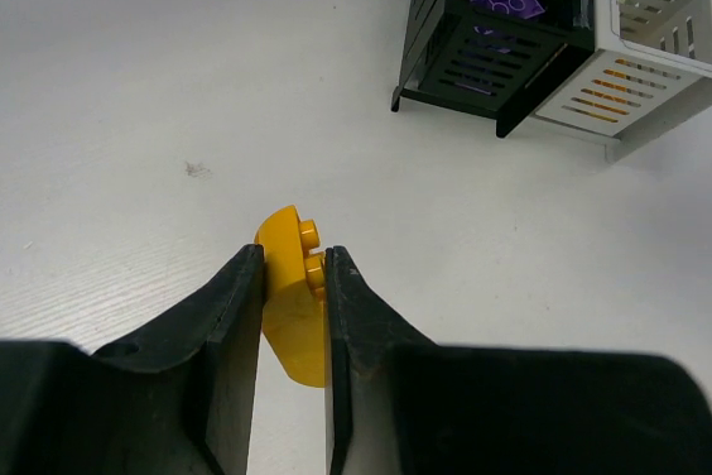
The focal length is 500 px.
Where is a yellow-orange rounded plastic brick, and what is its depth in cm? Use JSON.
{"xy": [290, 326], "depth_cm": 14.5}
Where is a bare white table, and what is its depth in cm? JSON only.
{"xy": [100, 118], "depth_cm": 40.4}
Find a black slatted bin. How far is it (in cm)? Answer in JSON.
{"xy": [452, 56], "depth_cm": 37.2}
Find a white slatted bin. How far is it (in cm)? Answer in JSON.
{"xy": [654, 67], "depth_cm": 33.6}
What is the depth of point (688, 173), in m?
0.457
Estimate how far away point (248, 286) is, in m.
0.110
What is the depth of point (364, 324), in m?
0.087
